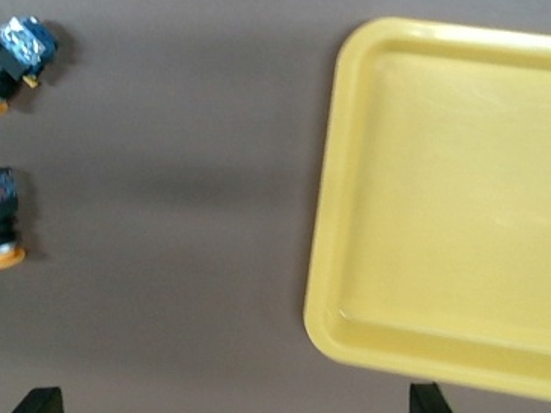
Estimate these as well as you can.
- Quick one: the surface at (541, 105) or the surface at (342, 403), which is farther out from the camera?
- the surface at (342, 403)
- how far away is the surface at (515, 162) from the surface at (420, 162)
Measure in inches.
- about 2.7 inches
- How far is the surface at (280, 158) from me, looking through this camera in inches?
- about 17.7 inches
- How far into the scene is the surface at (18, 132), counting from the camera in inches?
- about 19.0 inches
- What distance separates the surface at (18, 132) from the surface at (541, 105) in inches?
- about 16.0 inches
